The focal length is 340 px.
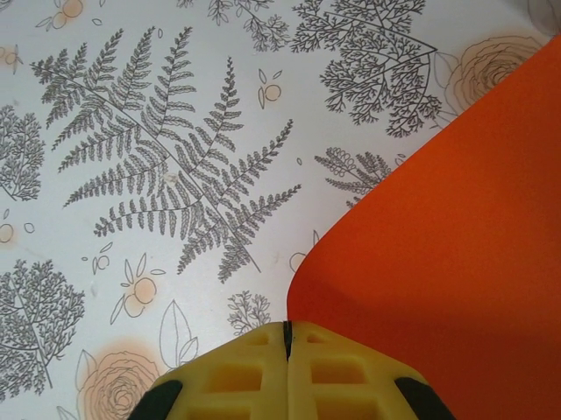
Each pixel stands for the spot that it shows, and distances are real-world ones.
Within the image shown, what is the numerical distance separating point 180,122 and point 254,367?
0.387ft

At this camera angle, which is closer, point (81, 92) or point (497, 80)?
point (497, 80)

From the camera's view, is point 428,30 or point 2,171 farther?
point 2,171

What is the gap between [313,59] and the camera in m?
0.146

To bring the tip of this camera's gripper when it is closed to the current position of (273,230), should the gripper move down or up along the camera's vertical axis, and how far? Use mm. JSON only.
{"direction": "up", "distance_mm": 27}

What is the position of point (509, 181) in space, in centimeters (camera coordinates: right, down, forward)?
(7.2, -0.9, 10.7)

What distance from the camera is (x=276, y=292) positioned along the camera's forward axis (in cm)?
13.2

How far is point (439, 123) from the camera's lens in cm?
13.0

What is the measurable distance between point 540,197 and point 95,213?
0.174 m

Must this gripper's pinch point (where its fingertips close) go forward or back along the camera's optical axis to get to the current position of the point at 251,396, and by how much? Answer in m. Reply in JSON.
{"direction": "back", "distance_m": 0.035}

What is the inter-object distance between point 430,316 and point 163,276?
103 mm

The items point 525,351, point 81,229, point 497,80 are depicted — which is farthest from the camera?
point 81,229

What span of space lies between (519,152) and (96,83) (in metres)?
0.183

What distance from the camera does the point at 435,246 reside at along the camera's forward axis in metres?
0.106

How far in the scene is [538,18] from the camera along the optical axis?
0.130 meters

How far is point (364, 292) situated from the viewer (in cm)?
10.4

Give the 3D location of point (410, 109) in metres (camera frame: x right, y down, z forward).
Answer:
(0.050, -0.039, 0.134)

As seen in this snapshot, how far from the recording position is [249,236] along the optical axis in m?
0.138

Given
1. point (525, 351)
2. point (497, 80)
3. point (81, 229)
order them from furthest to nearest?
point (81, 229), point (497, 80), point (525, 351)

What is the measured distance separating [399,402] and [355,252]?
0.174 ft

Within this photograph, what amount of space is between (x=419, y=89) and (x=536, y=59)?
0.038 metres

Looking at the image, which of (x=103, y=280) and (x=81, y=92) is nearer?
(x=103, y=280)

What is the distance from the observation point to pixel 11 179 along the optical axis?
0.168 meters

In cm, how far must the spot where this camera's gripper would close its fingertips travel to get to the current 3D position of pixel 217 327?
5.0

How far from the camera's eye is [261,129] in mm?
145

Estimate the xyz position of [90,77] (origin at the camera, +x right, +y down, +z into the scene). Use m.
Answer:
(-0.096, -0.066, 0.169)

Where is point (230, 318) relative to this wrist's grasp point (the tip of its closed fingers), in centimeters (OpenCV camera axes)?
(-2.2, 0.7, 4.1)
